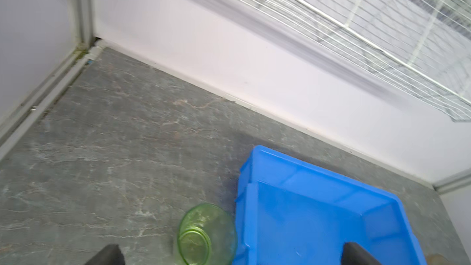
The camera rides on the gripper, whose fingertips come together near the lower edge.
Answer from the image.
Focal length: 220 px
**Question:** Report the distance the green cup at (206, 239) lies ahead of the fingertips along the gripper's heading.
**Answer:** 0.200 m

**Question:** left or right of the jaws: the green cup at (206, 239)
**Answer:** left

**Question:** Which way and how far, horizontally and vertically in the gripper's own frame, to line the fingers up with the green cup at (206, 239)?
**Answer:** left: 0.032 m / down: 0.235 m

